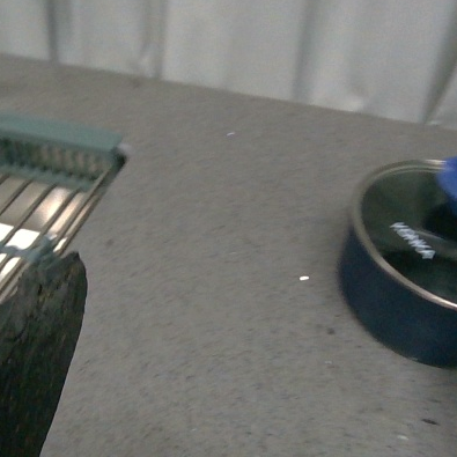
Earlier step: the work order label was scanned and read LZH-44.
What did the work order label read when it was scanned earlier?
The work order label read LZH-44.
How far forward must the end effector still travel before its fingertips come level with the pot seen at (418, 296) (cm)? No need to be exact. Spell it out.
sixteen centimetres
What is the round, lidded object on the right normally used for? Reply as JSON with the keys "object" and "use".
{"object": "pot", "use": "cooking food"}
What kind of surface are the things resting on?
A rough, speckled grey surface
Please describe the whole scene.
A dark blue round pot with a glass lid sits at the right edge of a speckled grey surface. At the left is part of a rack with metal bars and a green edge, with a dark, rough-looking piece in front of it at the lower left. A pale, folded curtain-like backdrop runs along the top.
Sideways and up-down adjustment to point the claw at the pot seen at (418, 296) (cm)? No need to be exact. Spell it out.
right twelve centimetres; down sixteen centimetres
